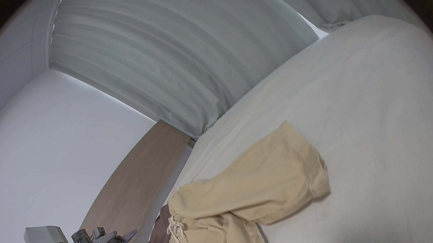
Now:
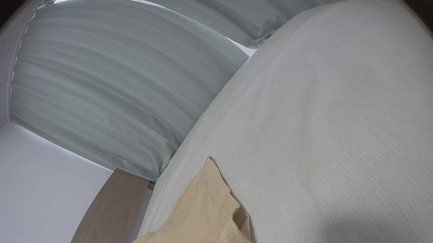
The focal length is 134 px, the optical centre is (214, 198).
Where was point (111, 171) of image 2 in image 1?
[154, 121]
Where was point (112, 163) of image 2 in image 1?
[157, 114]
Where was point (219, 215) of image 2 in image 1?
[309, 166]
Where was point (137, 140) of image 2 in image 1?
[188, 94]
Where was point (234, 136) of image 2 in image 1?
[315, 110]
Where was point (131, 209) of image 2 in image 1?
[170, 161]
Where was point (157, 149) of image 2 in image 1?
[205, 107]
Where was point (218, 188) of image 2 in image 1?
[305, 146]
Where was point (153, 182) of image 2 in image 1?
[194, 139]
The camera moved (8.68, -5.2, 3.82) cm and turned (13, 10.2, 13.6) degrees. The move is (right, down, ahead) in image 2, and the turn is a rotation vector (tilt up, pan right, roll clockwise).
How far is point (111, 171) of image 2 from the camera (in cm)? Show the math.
Match in image 1: (154, 121)
Lens distortion: too large to triangulate
Estimated depth ≈ 122.0 cm
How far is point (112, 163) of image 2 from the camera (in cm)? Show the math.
Match in image 1: (157, 114)
Lens distortion: too large to triangulate
Estimated depth ≈ 114.6 cm
